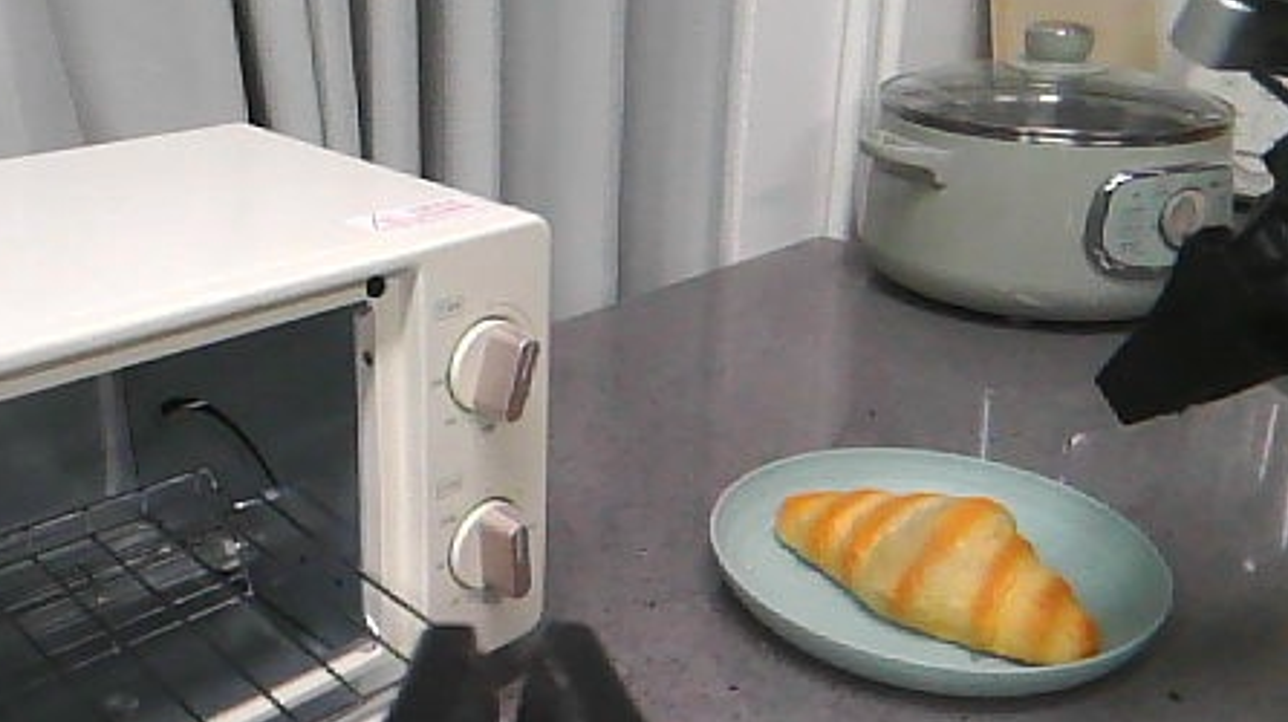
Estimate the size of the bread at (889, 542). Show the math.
Real size ≈ 14.5 cm
Edges: (780, 506), (1084, 607)
Apparent size = √((1084 - 780)² + (607 - 506)²) = 320 px
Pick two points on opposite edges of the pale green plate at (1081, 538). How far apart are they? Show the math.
Real size ≈ 19.8 cm
Edges: (714, 540), (1171, 605)
Apparent size = √((1171 - 714)² + (605 - 540)²) = 462 px
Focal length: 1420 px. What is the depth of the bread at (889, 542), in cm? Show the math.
Distance = focal length × real size / apparent size = 1420 × 14.5 / 320 = 64.3 cm
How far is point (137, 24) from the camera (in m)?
0.76
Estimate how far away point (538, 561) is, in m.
0.55
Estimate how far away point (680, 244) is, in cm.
107.6
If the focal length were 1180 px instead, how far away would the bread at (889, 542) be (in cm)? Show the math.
Distance = focal length × real size / apparent size = 1180 × 14.5 / 320 = 53.5 cm
